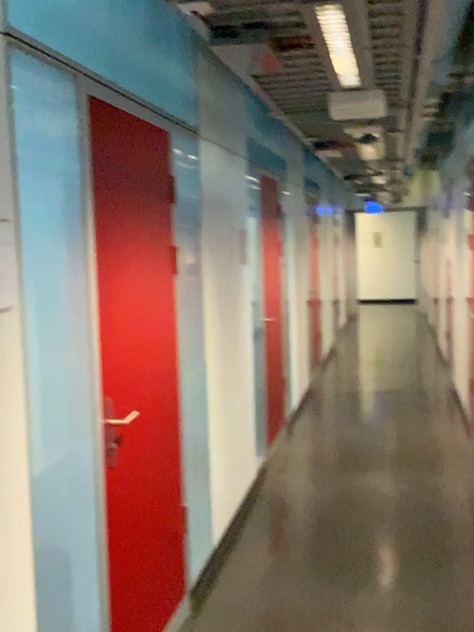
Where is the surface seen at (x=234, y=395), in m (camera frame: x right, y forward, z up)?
(-0.01, 4.74, -0.46)

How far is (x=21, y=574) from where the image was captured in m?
2.03

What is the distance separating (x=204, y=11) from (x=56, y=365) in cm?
113

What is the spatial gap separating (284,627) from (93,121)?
2.22 meters

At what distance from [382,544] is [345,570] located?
0.42 m

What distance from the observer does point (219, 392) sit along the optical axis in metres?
4.35

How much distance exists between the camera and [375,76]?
3.14 m

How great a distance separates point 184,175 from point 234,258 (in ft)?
3.71

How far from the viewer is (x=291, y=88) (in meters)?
3.74

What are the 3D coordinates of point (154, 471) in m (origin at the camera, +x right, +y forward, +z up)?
(-0.32, 3.17, -0.60)

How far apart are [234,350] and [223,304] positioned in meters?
0.39

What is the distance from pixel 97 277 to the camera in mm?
2576

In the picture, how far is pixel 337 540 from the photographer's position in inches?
175

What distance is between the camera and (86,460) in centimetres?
254

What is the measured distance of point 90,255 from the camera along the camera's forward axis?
2.52 meters

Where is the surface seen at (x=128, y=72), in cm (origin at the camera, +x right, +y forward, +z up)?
(-51, 380, 114)

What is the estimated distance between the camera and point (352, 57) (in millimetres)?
2716
